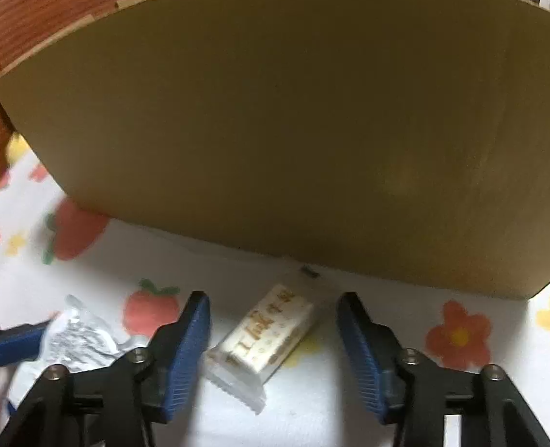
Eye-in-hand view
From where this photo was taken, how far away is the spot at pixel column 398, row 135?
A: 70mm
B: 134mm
A: 70mm
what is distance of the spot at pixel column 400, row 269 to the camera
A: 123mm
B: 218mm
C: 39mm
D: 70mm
A: 123mm
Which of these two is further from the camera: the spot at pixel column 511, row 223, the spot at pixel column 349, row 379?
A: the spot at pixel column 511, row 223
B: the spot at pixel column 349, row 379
B: the spot at pixel column 349, row 379
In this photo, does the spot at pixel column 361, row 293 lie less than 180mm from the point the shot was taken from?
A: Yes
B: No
A: Yes
